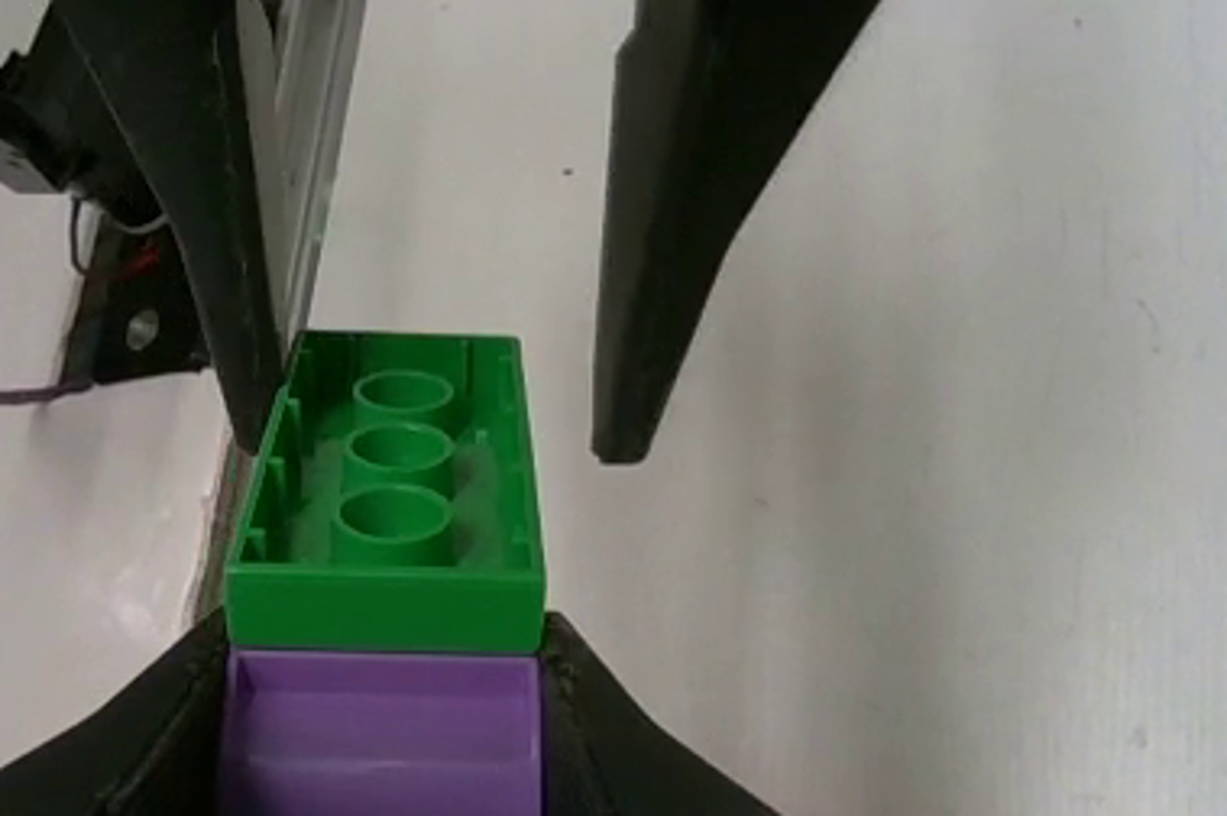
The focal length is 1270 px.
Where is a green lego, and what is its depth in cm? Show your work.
Position in the image: (390, 522)
Opposite edges: (250, 493), (532, 493)
Size in the image = 532 − 250 = 282 px
Physical size ≈ 3.1 cm
Distance from the camera = focal length × physical size ÷ size in the image = 1270 × 3.1 ÷ 282 = 14.0 cm
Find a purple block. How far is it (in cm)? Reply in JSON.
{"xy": [383, 775], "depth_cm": 12.1}
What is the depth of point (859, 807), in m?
0.342
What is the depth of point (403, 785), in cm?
12.1
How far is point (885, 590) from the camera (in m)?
0.357
